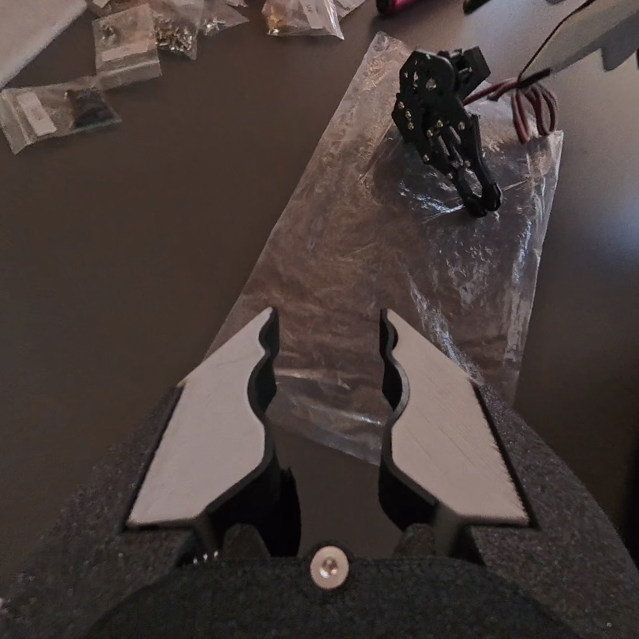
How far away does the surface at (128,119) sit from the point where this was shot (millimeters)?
235

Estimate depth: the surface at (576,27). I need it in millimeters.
173

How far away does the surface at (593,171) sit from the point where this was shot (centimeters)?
27.8

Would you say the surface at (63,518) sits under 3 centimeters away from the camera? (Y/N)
N

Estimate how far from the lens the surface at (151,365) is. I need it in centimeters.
18.3

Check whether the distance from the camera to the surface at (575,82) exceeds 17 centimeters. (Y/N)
Y

